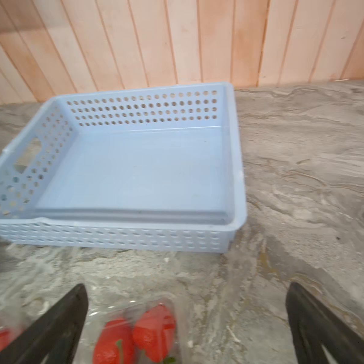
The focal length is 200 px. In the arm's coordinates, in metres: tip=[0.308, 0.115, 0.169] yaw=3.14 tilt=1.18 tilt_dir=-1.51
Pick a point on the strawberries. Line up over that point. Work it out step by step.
Strawberries: pixel (148, 327)
Going straight down, the gripper lands at: (213, 337)
Error right in the image ≈ -0.061 m
Error up in the image ≈ 0.004 m
Image right, in the arm's axes = (cos(yaw), sin(yaw)) = (cos(3.14), sin(3.14)) = (-1.000, 0.002)
Image up, in the arm's axes = (-sin(yaw), cos(yaw)) = (-0.002, -1.000)
Move = error right · image right + error up · image up = -0.061 · (-1.000, 0.002) + 0.004 · (-0.002, -1.000) = (0.061, -0.004) m
New position = tip + move = (0.308, 0.115) + (0.061, -0.004) = (0.369, 0.111) m
Distance to move = √(0.061² + (-0.004)²) = 0.061 m
Lined up already (within 0.02 m)? 0.061 ≥ 0.02, so no
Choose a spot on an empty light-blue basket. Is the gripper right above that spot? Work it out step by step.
Empty light-blue basket: pixel (110, 232)
Going straight down, the gripper lands at: (213, 337)
Error right in the image ≈ -0.113 m
Error up in the image ≈ 0.091 m
Image right, in the arm's axes = (cos(yaw), sin(yaw)) = (cos(3.14), sin(3.14)) = (-1.000, 0.002)
Image up, in the arm's axes = (-sin(yaw), cos(yaw)) = (-0.002, -1.000)
Move = error right · image right + error up · image up = -0.113 · (-1.000, 0.002) + 0.091 · (-0.002, -1.000) = (0.113, -0.091) m
New position = tip + move = (0.308, 0.115) + (0.113, -0.091) = (0.421, 0.024) m
Distance to move = √(0.113² + (-0.091)²) = 0.145 m
Lined up (within 0.02 m)? 0.145 ≥ 0.02, so no
